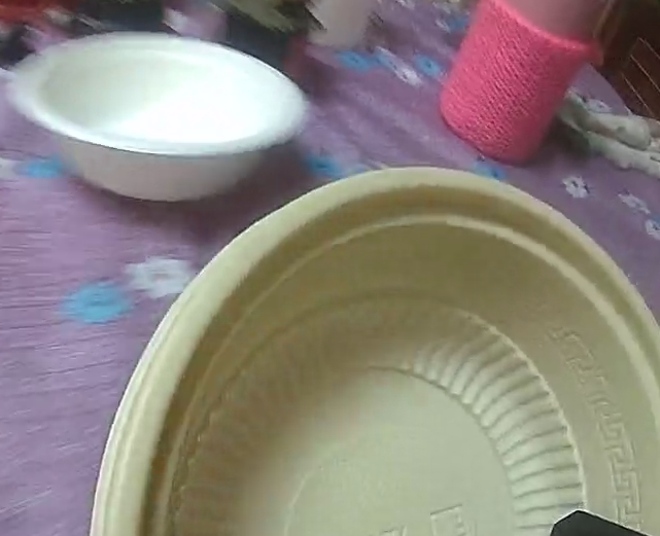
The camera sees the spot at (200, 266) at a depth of 26.9cm.
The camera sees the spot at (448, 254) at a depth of 15.8cm.
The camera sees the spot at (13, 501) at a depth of 17.4cm.
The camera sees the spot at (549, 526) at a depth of 16.8cm.
